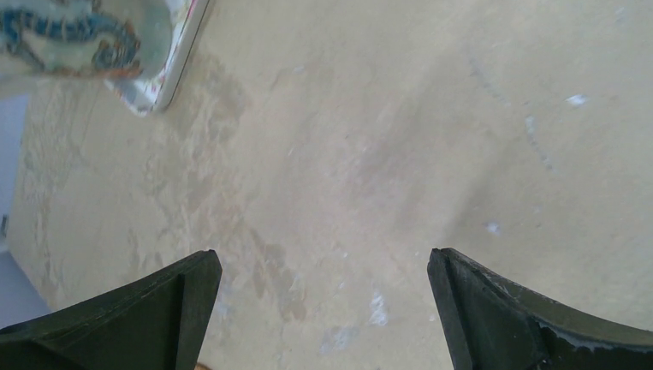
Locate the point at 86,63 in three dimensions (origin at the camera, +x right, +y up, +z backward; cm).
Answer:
(-16.0, 8.1, -25.5)

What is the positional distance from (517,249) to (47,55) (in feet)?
0.961

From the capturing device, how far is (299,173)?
247mm

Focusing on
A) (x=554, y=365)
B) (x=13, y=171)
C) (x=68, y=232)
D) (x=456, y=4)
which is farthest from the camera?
(x=13, y=171)

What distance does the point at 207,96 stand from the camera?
0.284 metres

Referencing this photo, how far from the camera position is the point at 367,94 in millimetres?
215

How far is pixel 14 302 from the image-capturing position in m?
0.494

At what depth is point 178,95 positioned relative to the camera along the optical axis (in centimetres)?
30.1

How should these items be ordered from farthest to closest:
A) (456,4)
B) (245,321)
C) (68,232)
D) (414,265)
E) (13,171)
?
(13,171)
(68,232)
(245,321)
(414,265)
(456,4)

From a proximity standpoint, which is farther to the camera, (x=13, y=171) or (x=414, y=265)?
(x=13, y=171)

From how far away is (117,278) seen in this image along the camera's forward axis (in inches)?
14.94

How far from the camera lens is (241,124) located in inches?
10.60

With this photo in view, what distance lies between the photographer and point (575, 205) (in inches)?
6.52

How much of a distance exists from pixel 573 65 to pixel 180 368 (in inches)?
7.79

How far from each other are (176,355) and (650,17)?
218mm

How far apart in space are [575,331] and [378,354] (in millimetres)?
186

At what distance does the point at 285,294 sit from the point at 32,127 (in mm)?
382

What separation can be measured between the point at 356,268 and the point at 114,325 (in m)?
0.164

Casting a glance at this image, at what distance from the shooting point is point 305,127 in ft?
0.788

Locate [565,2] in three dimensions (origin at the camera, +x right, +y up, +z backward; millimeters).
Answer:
(107, 82, -160)

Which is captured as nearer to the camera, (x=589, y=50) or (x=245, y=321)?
(x=589, y=50)

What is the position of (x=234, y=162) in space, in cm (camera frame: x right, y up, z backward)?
(-6.7, 1.7, -27.7)

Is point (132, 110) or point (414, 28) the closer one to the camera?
point (414, 28)
